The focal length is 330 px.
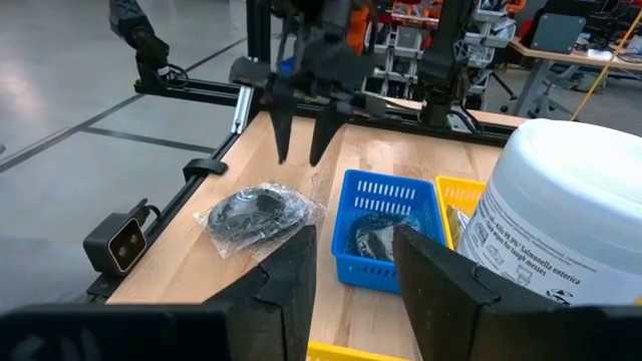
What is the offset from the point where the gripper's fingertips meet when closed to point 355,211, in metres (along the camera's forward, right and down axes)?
(0.328, 0.034, 0.020)

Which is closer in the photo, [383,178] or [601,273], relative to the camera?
[601,273]

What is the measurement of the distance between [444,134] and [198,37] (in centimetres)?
407.4

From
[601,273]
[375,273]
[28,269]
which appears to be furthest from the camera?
[28,269]

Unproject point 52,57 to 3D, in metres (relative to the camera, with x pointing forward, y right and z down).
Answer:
(3.247, -2.733, -1.265)

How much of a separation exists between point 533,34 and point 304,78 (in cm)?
208.8

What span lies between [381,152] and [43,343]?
57.0cm

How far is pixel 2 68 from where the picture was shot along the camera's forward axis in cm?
291.5

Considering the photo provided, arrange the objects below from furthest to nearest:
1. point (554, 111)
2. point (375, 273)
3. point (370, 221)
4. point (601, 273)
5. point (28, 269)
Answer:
point (554, 111) → point (28, 269) → point (370, 221) → point (375, 273) → point (601, 273)

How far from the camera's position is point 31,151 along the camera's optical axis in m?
1.957

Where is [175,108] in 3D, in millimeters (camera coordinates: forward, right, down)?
(2587, -1181, -591)

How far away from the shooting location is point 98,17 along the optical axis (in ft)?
14.887

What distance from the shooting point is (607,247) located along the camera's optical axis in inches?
5.63

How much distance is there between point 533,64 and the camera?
7.062 ft

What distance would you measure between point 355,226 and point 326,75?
18.2 cm

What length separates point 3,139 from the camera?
2.040m

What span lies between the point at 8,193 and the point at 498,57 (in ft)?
9.441

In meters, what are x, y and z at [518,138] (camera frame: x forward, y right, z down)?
(0.183, 0.112, -0.025)

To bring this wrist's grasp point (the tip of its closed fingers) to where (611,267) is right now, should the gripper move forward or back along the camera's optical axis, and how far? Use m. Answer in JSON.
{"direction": "forward", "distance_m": 0.037}

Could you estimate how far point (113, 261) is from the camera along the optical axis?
12.09 inches

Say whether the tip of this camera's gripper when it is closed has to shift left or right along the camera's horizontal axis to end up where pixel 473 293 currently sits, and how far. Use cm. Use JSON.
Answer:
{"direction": "right", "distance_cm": 1.8}

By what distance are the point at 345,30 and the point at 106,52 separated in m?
4.144

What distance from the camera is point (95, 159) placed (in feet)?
6.368

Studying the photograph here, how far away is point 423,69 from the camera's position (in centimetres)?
59.2

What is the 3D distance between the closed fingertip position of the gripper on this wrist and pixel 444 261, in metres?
0.038

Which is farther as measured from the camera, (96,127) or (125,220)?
(96,127)
